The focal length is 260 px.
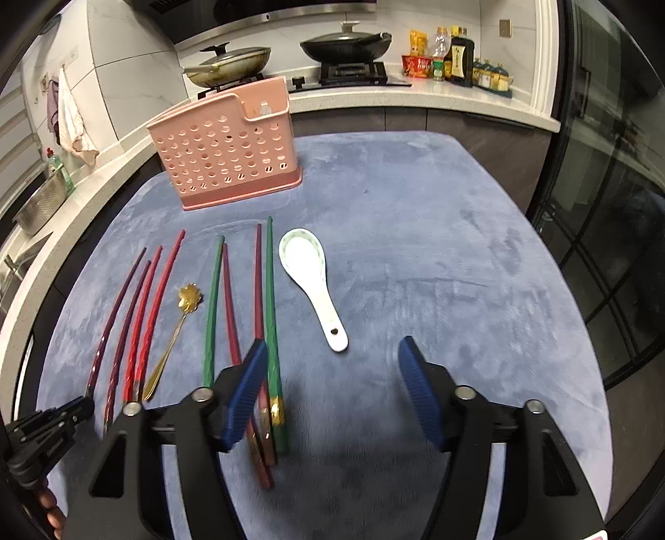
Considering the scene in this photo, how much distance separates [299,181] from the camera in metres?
0.332

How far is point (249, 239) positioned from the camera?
272 mm

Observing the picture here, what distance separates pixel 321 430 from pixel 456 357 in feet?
0.358

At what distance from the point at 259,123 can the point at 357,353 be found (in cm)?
26.9

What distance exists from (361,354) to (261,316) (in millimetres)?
88

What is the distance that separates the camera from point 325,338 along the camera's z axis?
0.192 metres

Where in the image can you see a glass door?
[615, 208]

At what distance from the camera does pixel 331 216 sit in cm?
28.1

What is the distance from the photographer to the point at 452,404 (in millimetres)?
70

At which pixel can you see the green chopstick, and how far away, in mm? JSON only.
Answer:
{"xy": [271, 316], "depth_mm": 202}

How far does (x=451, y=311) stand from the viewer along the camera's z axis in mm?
194

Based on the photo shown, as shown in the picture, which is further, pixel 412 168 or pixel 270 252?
pixel 412 168

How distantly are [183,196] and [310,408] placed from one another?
333mm

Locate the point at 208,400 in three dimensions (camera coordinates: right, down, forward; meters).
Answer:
(-0.040, 0.038, 0.068)

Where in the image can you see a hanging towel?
[71,121]

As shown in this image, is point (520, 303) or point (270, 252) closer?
point (520, 303)

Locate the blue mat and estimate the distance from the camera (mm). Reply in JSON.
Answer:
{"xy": [457, 249], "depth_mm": 235}

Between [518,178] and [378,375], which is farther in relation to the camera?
[518,178]

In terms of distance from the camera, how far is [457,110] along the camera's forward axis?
0.554 m

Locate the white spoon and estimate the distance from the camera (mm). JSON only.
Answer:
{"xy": [312, 283], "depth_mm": 211}

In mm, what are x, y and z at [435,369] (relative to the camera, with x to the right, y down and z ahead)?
(38, 34, 88)

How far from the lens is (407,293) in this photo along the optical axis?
210 mm
